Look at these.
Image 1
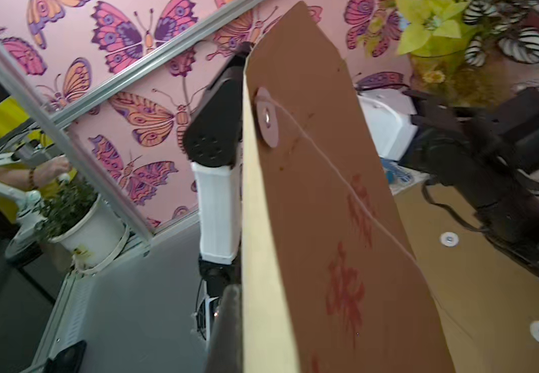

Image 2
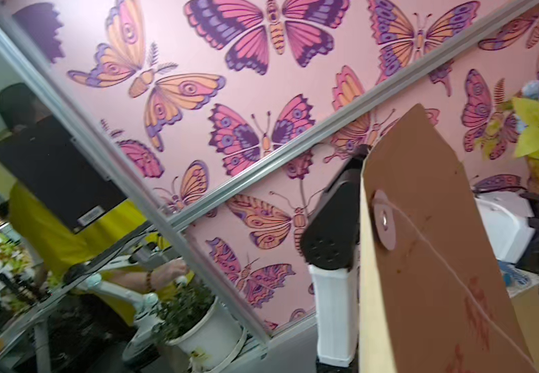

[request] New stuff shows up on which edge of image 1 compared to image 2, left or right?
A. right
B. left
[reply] A
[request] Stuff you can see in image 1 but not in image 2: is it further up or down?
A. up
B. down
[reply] B
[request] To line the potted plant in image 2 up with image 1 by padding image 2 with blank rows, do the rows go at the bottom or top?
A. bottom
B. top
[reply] A
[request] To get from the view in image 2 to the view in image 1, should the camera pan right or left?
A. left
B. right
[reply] B
